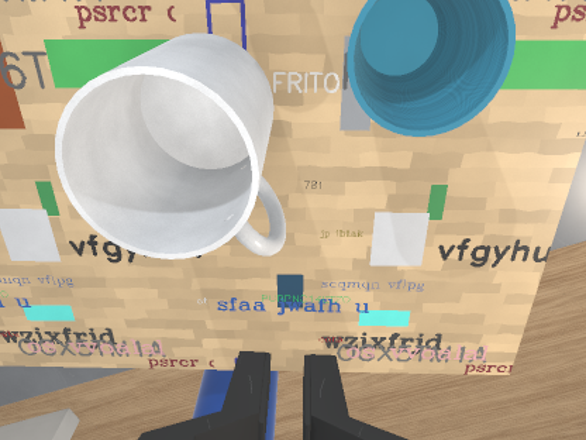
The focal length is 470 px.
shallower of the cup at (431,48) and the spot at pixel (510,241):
The cup at (431,48)
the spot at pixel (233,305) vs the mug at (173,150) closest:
The mug at (173,150)
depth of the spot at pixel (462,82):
24.1 cm
